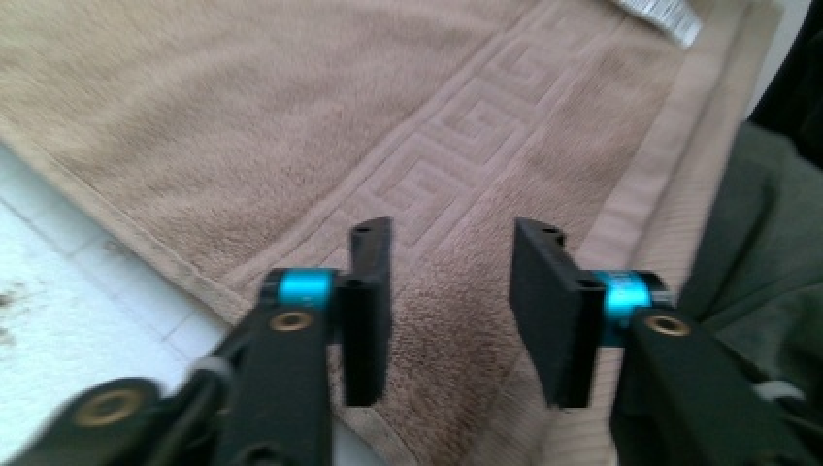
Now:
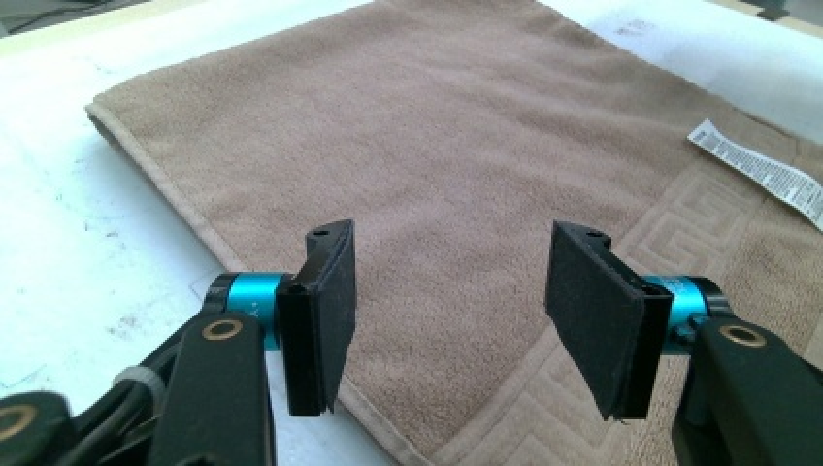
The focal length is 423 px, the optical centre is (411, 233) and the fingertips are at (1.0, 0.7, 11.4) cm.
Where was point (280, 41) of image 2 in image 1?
out of view
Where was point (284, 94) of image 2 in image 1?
out of view
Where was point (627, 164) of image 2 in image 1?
out of view
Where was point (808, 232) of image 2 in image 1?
[662, 40]
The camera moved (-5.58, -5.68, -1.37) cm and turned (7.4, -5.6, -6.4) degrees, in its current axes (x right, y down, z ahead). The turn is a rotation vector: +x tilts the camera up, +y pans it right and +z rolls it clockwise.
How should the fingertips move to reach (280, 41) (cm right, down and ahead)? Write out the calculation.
Match in image 1: out of view, so can't triangulate
Depth by eye ≈ 29.5 cm
Right of the camera = (x − centre x) × depth ÷ focal length = (280 − 411) × 29.5 ÷ 423 = -9.1 cm
Down from the camera = (y − centre y) × depth ÷ focal length = (41 − 233) × 29.5 ÷ 423 = -13.4 cm
From the fingertips = (right, down, depth) − fingertips = (-9.1, -13.4, 29.5) − (1.0, 0.7, 11.4) = (-10.1, -14.1, 18.1) cm
If I closed now, would that point be between the fingertips? no
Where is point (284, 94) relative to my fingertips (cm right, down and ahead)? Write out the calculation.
Match in image 1: out of view, so can't triangulate
Depth by eye ≈ 26.8 cm
Right of the camera = (x − centre x) × depth ÷ focal length = (284 − 411) × 26.8 ÷ 423 = -8.0 cm
Down from the camera = (y − centre y) × depth ÷ focal length = (94 − 233) × 26.8 ÷ 423 = -8.8 cm
From the fingertips = (right, down, depth) − fingertips = (-8.0, -8.8, 26.8) − (1.0, 0.7, 11.4) = (-9.0, -9.5, 15.4) cm
If I closed now, would that point be between the fingertips? no
